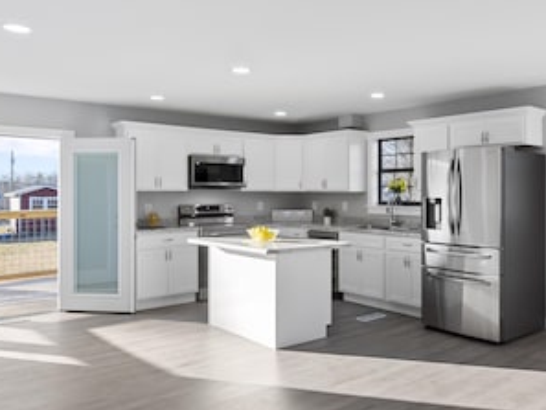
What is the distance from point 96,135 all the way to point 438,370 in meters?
5.01

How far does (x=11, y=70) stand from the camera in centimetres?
542

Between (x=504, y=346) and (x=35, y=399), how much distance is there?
354 centimetres

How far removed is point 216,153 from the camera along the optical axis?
7750mm

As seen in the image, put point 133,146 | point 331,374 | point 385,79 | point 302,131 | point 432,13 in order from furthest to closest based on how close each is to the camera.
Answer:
point 302,131, point 133,146, point 385,79, point 331,374, point 432,13

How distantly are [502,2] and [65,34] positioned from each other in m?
2.84

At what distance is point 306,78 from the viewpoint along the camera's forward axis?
17.2 ft

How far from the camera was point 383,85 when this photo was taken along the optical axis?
5.46 metres

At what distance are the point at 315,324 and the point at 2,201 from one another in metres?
6.52

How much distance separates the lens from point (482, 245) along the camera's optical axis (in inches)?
195

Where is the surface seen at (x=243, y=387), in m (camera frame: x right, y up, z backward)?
(-0.17, -1.25, -4.11)

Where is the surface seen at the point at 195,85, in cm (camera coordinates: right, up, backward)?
(-72, 118, -586)

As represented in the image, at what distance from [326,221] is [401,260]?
69.9 inches

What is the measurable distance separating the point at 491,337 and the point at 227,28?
3.37 metres

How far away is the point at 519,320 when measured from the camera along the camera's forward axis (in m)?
4.94

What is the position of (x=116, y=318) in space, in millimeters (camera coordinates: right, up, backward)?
(-1586, -1196, -6559)

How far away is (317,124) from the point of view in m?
8.51

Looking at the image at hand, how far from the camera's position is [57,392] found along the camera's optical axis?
4.24 metres

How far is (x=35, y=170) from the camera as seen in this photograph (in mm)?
10228

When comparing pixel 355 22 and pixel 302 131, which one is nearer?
pixel 355 22

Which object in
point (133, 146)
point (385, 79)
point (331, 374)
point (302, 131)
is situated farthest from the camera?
point (302, 131)

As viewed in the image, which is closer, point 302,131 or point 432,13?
point 432,13

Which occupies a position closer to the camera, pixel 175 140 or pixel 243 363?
pixel 243 363
